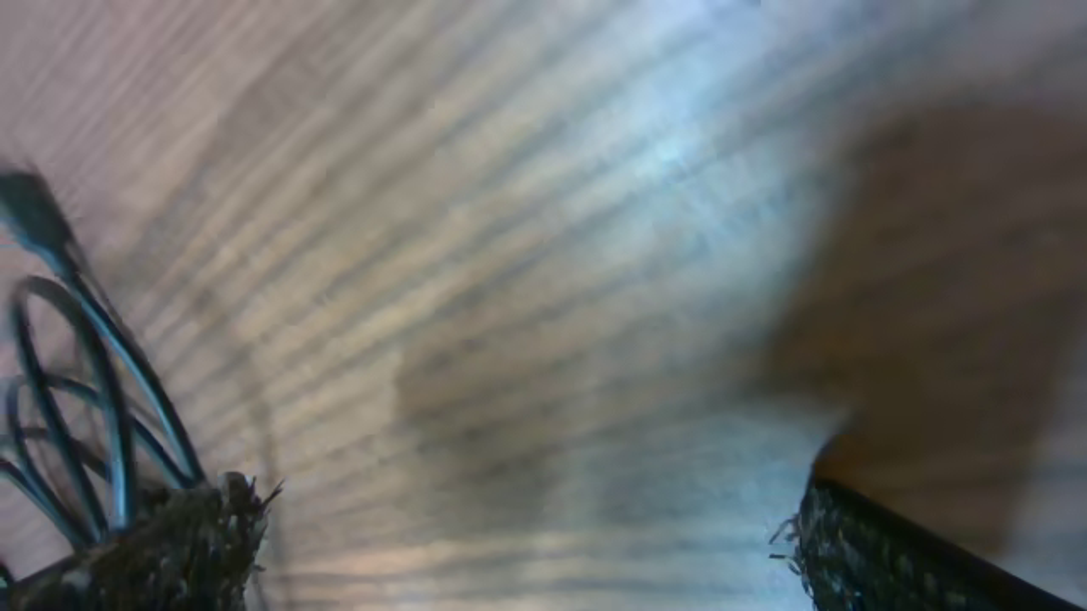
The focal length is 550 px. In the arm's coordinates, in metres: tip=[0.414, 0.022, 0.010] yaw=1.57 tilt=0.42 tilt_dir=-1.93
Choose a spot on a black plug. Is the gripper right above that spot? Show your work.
Black plug: pixel (31, 213)
Going straight down, the gripper lands at: (579, 444)
Gap right in the picture ≈ -0.183 m
Gap up in the picture ≈ 0.038 m
Picture right, in the arm's axes = (cos(yaw), sin(yaw)) = (cos(1.57), sin(1.57)) = (0.001, 1.000)
Picture up, in the arm's axes = (-sin(yaw), cos(yaw)) = (-1.000, 0.001)
Move = gap right × picture right + gap up × picture up = -0.183 × (0.001, 1.000) + 0.038 × (-1.000, 0.001) = (-0.038, -0.183) m
Goal = tip + move = (0.414, 0.022) + (-0.038, -0.183) = (0.376, -0.161) m
Distance to move = √((-0.038)² + (-0.183)²) = 0.187 m
Lined up (within 0.02 m)? 0.187 ≥ 0.02, so no
